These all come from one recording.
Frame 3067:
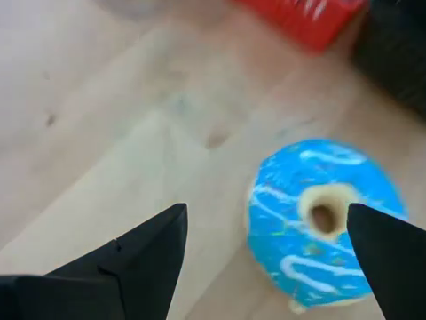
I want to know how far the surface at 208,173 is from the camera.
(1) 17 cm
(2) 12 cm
1
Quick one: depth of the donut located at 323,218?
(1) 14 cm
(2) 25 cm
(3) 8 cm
1
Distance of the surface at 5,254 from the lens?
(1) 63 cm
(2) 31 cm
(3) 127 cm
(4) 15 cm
4
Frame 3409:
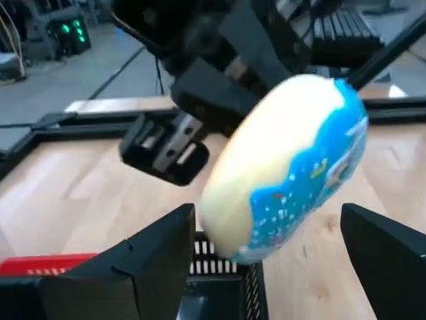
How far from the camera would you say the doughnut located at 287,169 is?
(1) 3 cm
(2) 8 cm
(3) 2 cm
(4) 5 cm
2
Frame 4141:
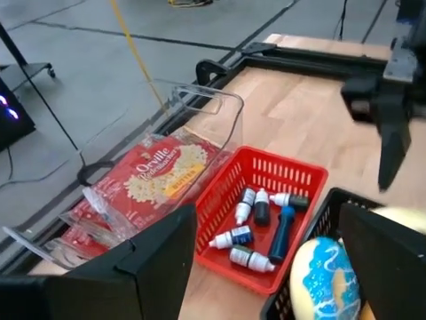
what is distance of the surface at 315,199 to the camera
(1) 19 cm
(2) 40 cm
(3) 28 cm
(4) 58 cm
3
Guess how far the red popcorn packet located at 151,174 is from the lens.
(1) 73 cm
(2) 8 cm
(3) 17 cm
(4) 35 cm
4
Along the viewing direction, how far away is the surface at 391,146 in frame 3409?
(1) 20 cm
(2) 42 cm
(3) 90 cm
2
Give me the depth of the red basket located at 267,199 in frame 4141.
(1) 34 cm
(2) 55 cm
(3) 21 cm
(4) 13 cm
1
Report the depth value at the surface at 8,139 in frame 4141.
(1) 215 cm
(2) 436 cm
1
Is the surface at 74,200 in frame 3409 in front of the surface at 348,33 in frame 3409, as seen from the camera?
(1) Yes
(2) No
1
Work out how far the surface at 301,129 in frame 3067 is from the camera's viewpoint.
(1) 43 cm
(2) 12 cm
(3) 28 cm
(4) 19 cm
4
